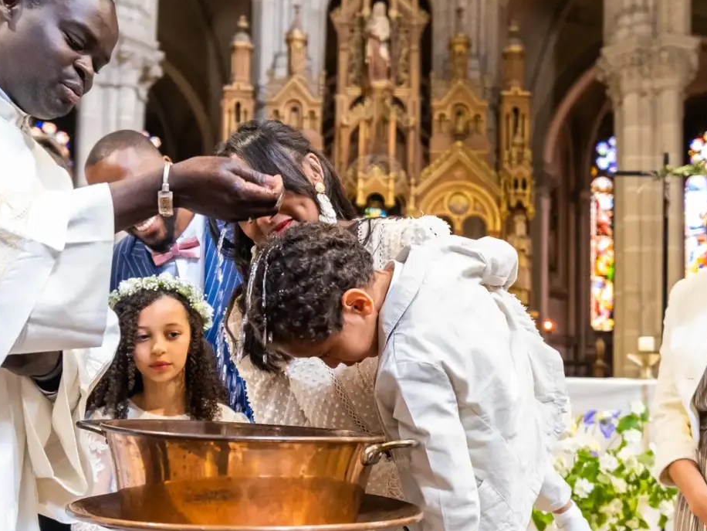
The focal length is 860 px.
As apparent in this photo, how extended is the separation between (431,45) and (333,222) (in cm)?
1277

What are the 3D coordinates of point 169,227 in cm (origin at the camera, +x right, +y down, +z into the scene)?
(-39, -8, 185)

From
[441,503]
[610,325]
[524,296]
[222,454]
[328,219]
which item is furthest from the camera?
[610,325]

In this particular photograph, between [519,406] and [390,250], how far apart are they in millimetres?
416

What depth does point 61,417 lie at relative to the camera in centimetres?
139

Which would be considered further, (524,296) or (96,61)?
(524,296)

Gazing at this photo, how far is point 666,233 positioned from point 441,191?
4.65 metres

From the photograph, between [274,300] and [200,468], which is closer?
[200,468]

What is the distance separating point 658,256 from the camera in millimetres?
10483

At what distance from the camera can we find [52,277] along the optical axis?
1151mm

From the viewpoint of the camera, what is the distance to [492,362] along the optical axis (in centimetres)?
136

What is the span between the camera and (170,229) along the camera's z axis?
6.17 ft

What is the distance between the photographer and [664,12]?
36.0 ft

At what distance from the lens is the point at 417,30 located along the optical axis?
11966 millimetres

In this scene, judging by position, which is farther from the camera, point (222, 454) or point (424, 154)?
point (424, 154)

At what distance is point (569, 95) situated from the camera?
16419 millimetres

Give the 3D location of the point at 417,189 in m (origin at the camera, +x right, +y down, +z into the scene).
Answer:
(0.81, -0.93, 10.87)

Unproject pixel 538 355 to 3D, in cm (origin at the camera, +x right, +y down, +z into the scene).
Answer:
(39, 19, 178)

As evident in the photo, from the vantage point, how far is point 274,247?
1337 mm

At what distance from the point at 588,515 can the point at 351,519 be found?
244cm

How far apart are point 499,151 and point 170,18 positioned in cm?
709

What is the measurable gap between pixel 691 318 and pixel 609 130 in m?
17.2

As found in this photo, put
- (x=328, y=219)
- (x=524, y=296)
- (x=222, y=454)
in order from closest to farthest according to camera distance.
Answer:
(x=222, y=454) → (x=328, y=219) → (x=524, y=296)
